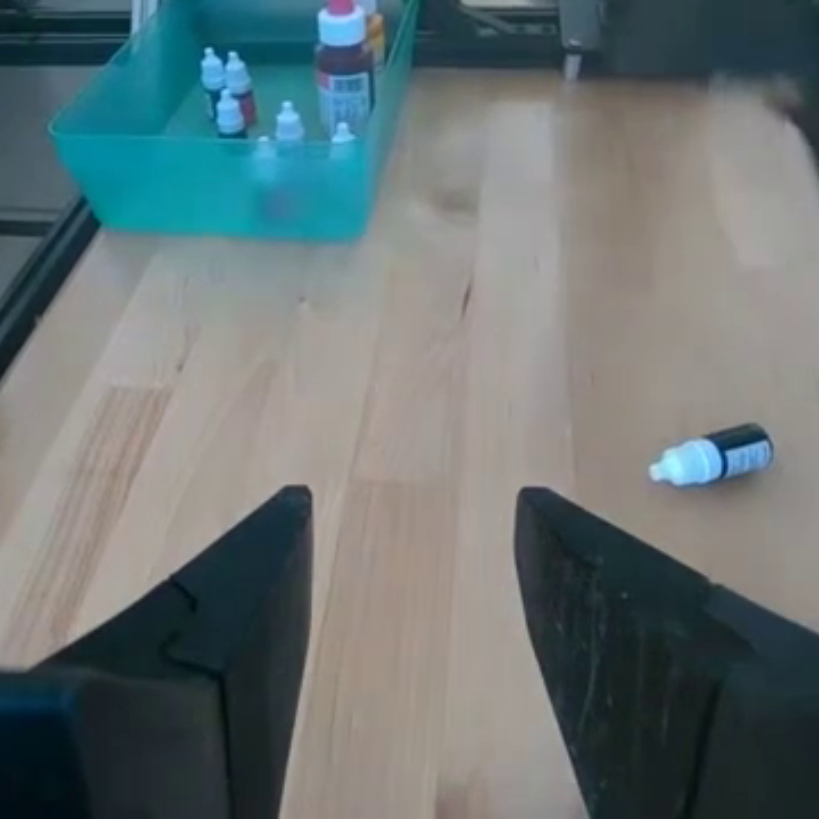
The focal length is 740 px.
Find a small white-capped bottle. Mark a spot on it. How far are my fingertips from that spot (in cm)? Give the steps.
Where the fingertips would meet: pixel (416, 531), depth ≈ 10.9 cm
Small white-capped bottle: pixel (729, 453), depth ≈ 29.5 cm
Ahead = object depth − fingertip depth = 29.5 − 10.9 = 18.6 cm
Right of the fingertips ≈ 14.4 cm
Down from the fingertips ≈ 0.1 cm
Straight-line distance = √(ahead² + right² + down²) = √(18.6² + 14.4² + 0.1²) = 23.5 cm
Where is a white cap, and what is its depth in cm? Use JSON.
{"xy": [290, 123], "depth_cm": 45.6}
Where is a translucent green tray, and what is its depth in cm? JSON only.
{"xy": [174, 180], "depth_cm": 42.0}
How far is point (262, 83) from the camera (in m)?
0.58
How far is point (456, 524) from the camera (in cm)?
29.9
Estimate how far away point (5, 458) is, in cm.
33.8
